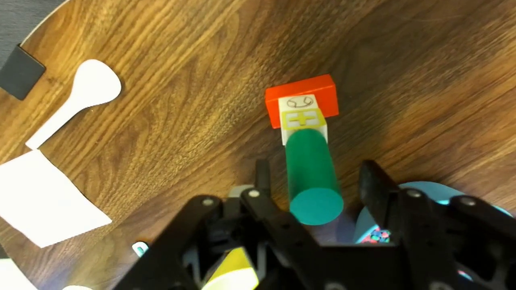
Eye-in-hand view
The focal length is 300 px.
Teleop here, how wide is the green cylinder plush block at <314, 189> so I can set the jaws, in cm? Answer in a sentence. The width across the green cylinder plush block at <314, 189> works out to 2.7 cm.
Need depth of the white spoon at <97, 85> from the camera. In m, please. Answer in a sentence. Looking through the camera, the white spoon at <97, 85> is about 0.268 m away.
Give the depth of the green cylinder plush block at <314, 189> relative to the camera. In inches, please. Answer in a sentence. From the lens, the green cylinder plush block at <314, 189> is about 5.9 in away.
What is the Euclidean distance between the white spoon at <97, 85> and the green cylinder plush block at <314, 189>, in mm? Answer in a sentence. In the real scene, the white spoon at <97, 85> and the green cylinder plush block at <314, 189> are separated by 225 mm, point to point.
